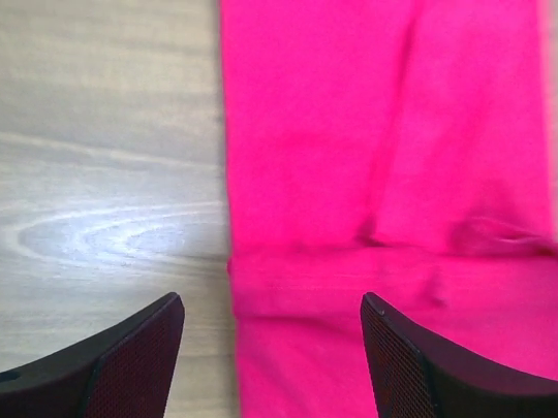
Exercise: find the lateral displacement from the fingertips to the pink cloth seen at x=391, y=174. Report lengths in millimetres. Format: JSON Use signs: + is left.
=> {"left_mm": -76}
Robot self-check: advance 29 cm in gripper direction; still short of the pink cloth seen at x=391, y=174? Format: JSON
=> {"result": false}
